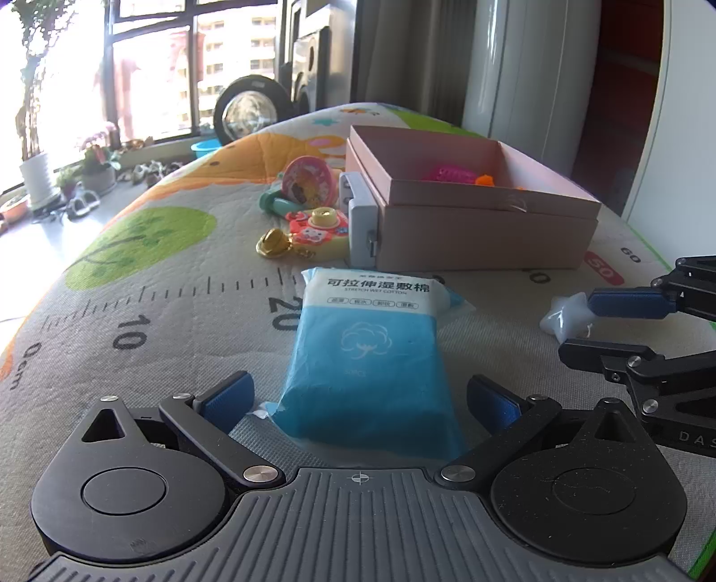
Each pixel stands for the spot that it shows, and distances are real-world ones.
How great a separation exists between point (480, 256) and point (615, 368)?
0.467ft

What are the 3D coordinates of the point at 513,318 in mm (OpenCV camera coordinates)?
(104, 15, 211)

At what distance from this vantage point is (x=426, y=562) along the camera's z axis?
1.46 inches

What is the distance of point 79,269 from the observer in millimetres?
227

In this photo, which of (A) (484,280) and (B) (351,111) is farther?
(B) (351,111)

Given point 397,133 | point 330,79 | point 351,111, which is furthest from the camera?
point 330,79

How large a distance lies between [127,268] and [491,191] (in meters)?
0.284

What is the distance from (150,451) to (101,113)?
2923mm

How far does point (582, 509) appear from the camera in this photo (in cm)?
4.1

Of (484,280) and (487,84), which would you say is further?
(487,84)

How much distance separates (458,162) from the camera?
38.1cm

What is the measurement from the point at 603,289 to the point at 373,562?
0.201m

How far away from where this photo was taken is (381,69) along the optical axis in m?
0.782

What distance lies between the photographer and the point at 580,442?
2.40 inches

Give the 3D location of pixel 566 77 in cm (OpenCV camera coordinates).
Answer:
(48.1, -51.0, 54.4)

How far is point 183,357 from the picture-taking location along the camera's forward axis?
0.163 m

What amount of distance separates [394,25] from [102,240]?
88.8 cm

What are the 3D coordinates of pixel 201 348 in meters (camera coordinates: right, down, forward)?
(-0.088, 0.029, 0.169)

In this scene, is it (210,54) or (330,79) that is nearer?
(330,79)

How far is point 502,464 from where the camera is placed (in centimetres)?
6.1

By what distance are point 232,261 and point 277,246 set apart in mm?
37

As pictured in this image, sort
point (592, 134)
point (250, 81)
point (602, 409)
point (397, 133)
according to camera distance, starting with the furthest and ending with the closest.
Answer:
1. point (250, 81)
2. point (592, 134)
3. point (397, 133)
4. point (602, 409)

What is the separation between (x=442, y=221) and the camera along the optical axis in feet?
0.712
